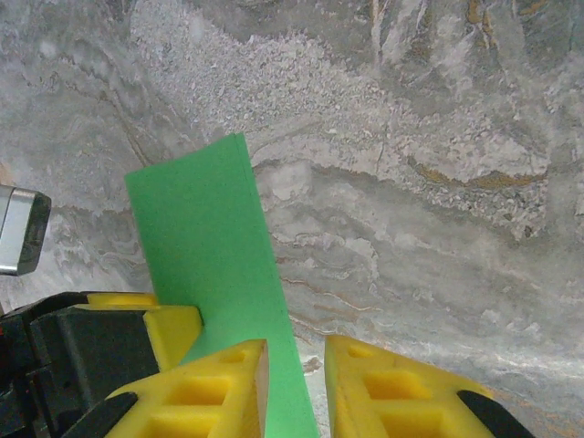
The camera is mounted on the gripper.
### Robot self-check: advance 60 mm in gripper direction; still short of the green paper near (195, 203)?
yep

### Is the green paper further left than the gripper is?
yep

